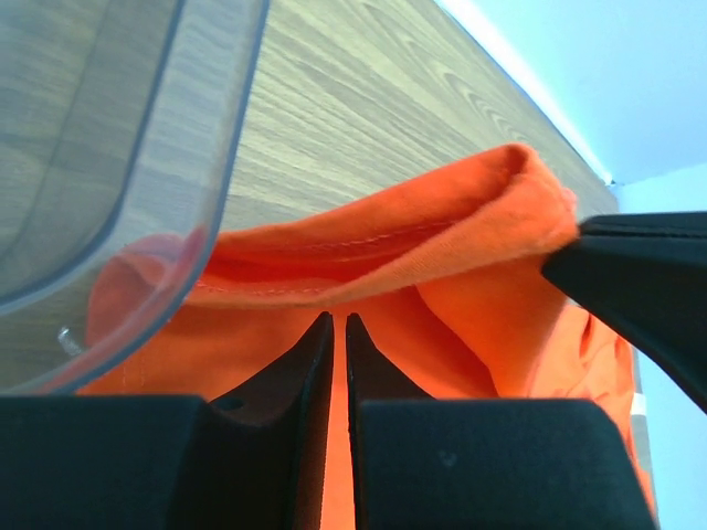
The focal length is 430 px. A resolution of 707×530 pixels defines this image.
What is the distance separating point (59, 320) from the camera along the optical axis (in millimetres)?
134

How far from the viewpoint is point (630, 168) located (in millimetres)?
681

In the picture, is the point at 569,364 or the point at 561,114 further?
the point at 561,114

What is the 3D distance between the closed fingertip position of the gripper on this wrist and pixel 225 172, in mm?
85

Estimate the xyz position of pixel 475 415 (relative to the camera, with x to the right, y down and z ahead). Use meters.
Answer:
(0.009, 0.011, 0.033)

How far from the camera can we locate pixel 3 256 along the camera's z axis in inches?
4.98

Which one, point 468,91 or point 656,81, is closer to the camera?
point 468,91

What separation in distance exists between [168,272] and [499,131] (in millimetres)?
340

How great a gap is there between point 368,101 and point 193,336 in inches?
7.03

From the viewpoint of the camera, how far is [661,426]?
0.62m

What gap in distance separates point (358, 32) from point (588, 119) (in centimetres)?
42.8

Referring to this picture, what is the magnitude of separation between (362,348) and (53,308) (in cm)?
9.9

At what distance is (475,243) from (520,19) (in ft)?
1.44

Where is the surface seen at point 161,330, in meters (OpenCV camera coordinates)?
(-0.070, 0.021, 0.155)

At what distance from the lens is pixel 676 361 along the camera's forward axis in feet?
0.26

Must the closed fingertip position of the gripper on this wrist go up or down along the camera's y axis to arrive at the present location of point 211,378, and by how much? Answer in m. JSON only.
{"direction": "down", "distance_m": 0.025}

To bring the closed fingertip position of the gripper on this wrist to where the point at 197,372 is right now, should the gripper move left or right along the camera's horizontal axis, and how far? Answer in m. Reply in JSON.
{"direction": "left", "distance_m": 0.054}

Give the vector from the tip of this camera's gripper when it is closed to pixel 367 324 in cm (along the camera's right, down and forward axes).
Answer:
(1.1, 1.1, 7.5)

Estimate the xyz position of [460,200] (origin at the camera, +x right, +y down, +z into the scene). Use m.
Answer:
(0.019, -0.013, 0.081)

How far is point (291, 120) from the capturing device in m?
0.22

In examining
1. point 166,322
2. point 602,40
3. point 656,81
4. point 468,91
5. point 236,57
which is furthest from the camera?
point 656,81

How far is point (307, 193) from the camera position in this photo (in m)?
0.22

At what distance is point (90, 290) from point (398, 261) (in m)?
0.11

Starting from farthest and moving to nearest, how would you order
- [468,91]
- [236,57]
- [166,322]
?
1. [468,91]
2. [236,57]
3. [166,322]

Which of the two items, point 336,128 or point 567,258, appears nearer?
point 567,258

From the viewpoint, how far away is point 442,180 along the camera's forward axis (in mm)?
81

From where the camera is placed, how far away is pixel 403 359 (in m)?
0.24
